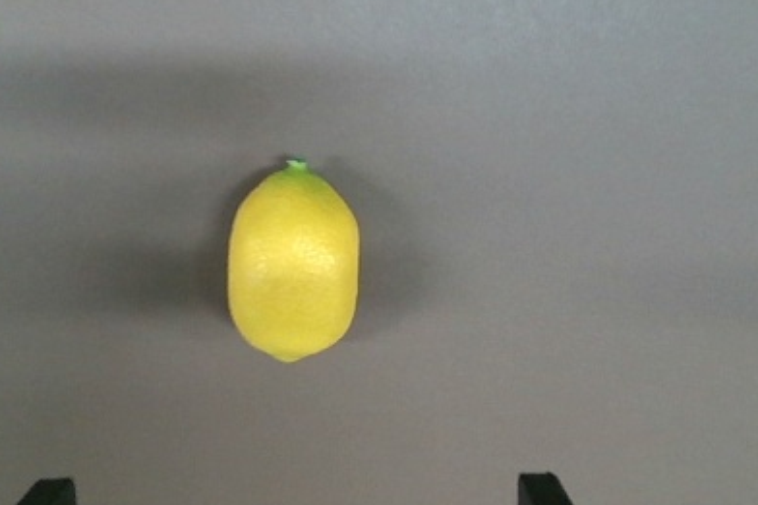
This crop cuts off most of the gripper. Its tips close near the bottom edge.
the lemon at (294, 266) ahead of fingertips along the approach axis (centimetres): 15.9
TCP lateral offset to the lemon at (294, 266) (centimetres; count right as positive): -1.1
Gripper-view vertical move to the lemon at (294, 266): up
